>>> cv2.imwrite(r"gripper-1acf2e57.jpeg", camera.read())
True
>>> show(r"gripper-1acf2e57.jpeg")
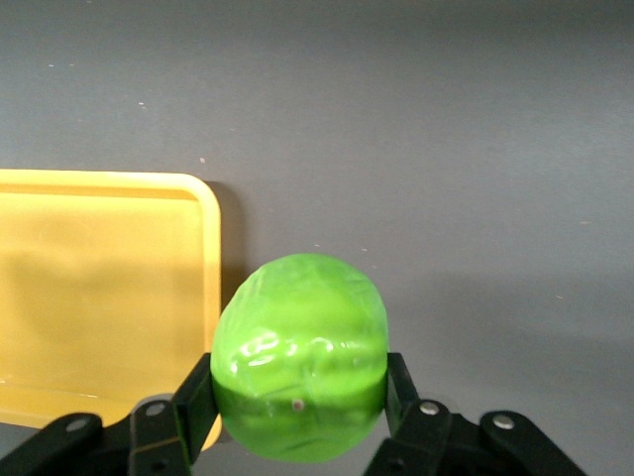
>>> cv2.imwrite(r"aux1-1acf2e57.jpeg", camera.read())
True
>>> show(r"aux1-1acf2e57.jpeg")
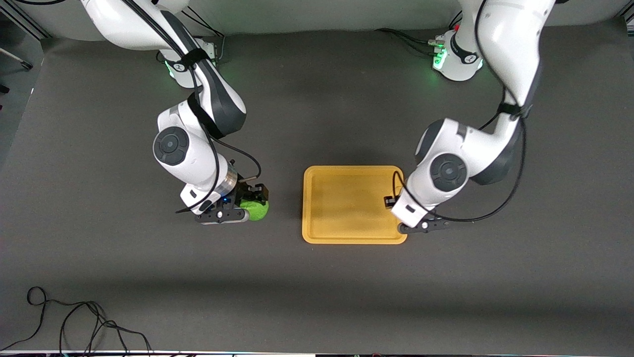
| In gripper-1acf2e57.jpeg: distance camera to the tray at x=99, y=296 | 39 cm |
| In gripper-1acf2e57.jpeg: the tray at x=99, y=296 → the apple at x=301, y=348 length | 33 cm |
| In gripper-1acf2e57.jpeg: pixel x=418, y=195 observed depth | 32 cm |
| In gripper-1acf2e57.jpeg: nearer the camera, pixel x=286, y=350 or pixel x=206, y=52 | pixel x=286, y=350 |
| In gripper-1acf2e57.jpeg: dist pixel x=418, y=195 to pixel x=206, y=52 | 23 cm |
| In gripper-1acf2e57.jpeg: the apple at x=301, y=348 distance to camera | 14 cm |
